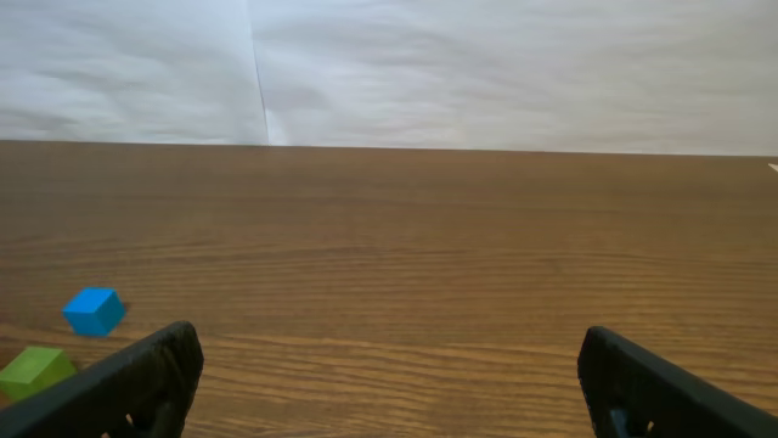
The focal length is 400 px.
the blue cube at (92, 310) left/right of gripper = Left
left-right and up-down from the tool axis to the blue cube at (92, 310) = Left: 23.2cm, down: 13.1cm
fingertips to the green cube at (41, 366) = 28.6cm
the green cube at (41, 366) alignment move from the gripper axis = Left: 23.0cm, down: 13.3cm
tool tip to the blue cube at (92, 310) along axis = 16.0cm
